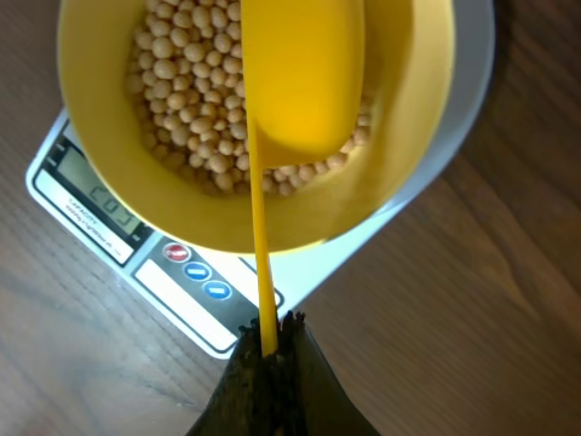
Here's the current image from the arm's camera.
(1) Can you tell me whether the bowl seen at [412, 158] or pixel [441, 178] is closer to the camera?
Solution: The closer one is the bowl seen at [412, 158].
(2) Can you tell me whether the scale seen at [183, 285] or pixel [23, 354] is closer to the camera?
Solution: The closer one is the scale seen at [183, 285].
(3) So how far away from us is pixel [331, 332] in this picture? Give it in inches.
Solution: Looks like 8.9 inches.
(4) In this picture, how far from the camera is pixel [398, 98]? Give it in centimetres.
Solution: Close to 14.5 centimetres.
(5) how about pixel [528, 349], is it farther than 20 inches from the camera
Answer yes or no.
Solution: No
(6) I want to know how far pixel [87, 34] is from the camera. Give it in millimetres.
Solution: Depth: 126 millimetres.
